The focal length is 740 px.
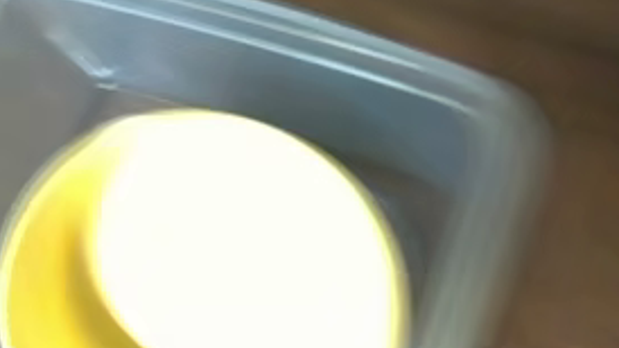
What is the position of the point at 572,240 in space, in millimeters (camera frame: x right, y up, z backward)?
(91, -24, -282)

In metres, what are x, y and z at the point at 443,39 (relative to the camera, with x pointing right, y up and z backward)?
(0.051, 0.053, -0.304)

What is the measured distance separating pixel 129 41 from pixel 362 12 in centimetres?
10.1

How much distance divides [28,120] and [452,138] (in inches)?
6.55

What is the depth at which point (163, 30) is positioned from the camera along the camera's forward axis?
0.24 m

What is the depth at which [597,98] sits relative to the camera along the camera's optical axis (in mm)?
292

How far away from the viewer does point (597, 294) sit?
0.28 metres

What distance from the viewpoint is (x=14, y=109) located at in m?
0.28

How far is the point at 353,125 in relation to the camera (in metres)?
0.27

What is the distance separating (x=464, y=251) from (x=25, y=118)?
0.18 metres

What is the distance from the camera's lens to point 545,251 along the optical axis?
28.2 centimetres

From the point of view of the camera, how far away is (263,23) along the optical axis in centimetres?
22.0

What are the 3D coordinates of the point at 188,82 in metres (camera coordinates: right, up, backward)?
(-0.047, 0.036, -0.283)

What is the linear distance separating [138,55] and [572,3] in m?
0.17

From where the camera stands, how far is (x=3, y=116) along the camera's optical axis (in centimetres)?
27.3

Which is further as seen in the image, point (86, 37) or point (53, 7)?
point (86, 37)

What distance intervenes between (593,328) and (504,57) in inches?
4.07

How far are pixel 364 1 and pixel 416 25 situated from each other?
24 millimetres

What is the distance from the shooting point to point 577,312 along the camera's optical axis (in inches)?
10.86
